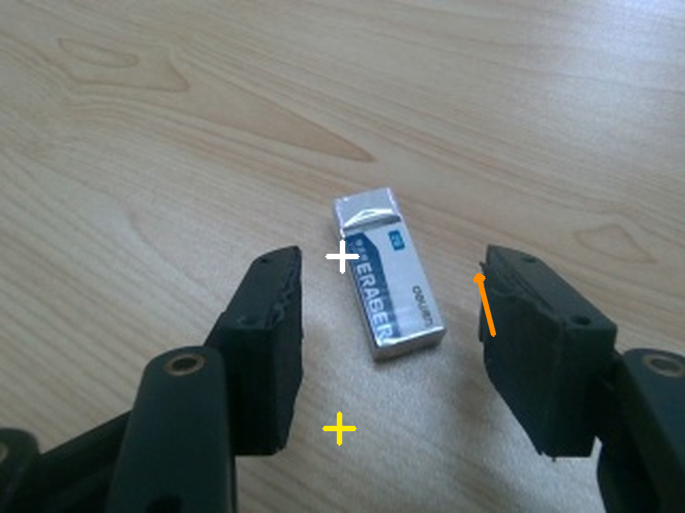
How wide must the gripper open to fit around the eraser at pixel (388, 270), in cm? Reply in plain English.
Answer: Maybe 1.7 centimetres.
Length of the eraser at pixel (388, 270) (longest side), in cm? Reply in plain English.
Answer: Probably 4.5 centimetres.
